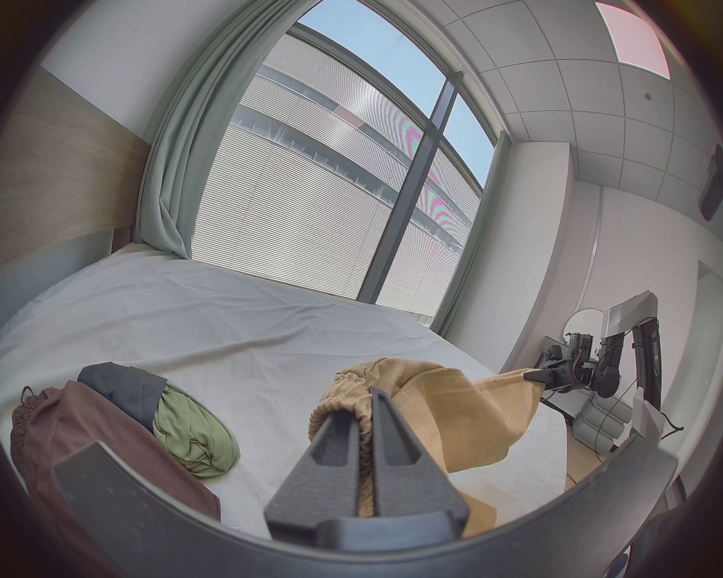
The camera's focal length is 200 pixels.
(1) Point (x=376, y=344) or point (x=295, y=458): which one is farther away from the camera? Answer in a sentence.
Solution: Point (x=376, y=344) is more distant.
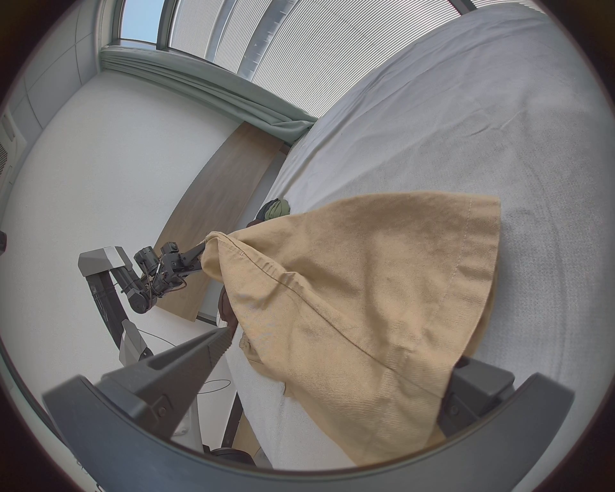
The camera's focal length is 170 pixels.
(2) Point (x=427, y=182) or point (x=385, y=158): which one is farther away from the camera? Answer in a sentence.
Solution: Point (x=385, y=158) is more distant.
